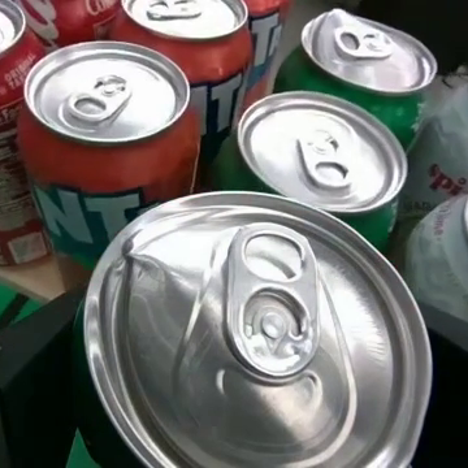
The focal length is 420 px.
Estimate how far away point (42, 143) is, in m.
0.13
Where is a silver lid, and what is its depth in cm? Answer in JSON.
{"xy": [256, 339], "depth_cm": 7.0}
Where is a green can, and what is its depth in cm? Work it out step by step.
Pixel: (311, 151)
Edges: (236, 128), (399, 189)
Span in the image = √((399 - 236)² + (189 - 128)²) = 174 px
True span ≈ 5.2 cm
Distance = focal length × true span / span in the image = 420 × 5.2 / 174 = 12.6 cm
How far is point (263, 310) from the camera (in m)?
0.07
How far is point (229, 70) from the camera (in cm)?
17.6
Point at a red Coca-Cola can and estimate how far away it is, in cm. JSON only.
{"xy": [68, 21], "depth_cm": 18.2}
